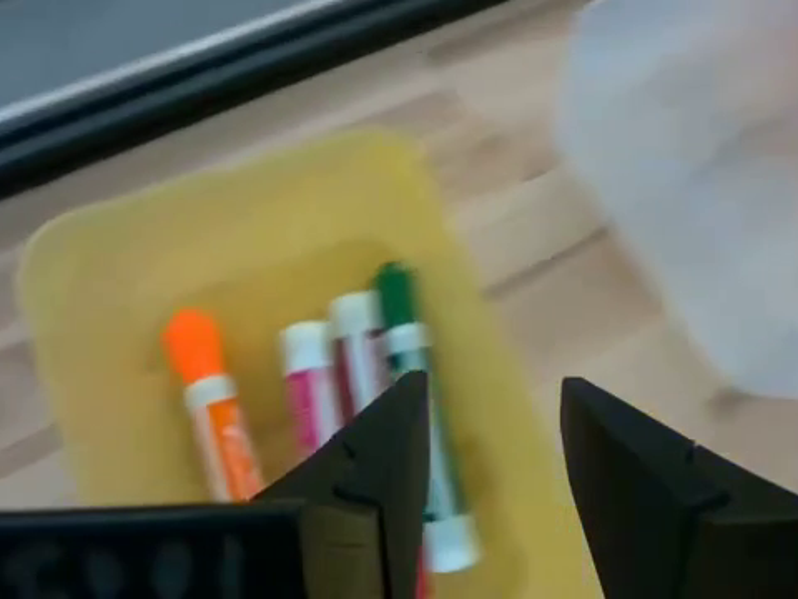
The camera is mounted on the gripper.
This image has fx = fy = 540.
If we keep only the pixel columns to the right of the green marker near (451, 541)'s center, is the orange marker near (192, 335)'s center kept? No.
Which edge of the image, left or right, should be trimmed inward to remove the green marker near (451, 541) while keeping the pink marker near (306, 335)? Right.
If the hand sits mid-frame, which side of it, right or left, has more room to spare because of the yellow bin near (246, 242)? Right.
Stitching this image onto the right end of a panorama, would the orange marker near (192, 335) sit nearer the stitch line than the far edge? Yes.
